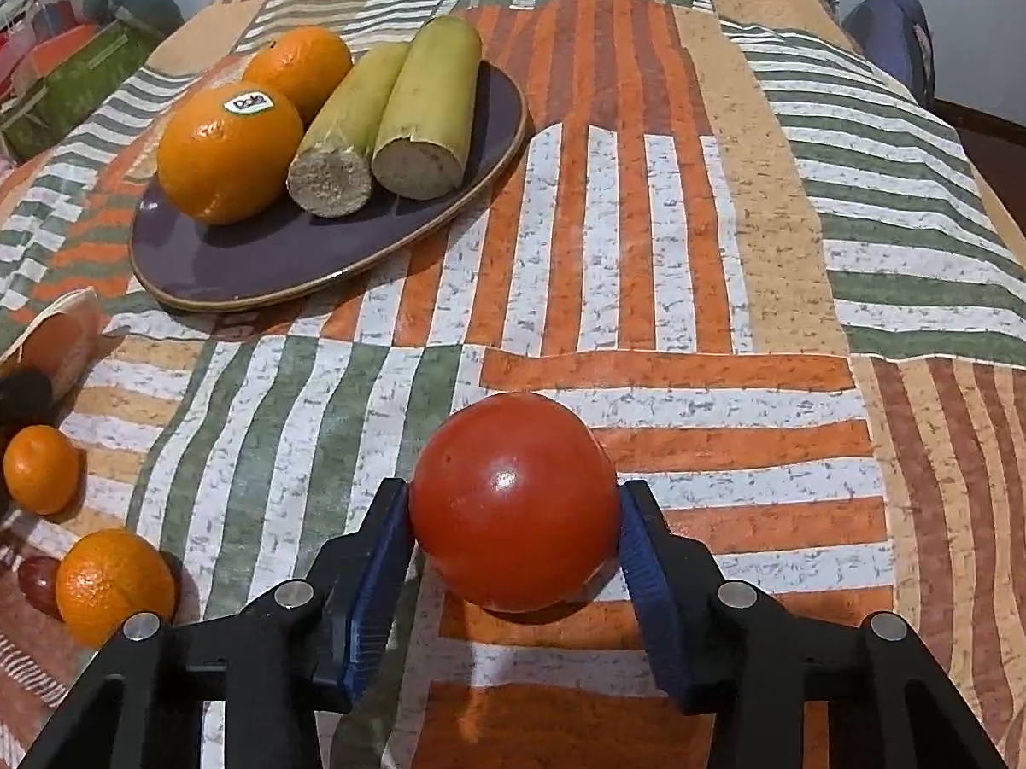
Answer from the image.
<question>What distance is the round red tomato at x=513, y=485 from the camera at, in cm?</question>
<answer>9.7 cm</answer>
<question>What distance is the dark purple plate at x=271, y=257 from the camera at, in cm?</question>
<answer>19.5 cm</answer>
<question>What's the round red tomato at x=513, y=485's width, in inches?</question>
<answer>1.7 in</answer>
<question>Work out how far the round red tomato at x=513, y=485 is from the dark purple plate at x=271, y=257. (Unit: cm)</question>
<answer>15.3 cm</answer>
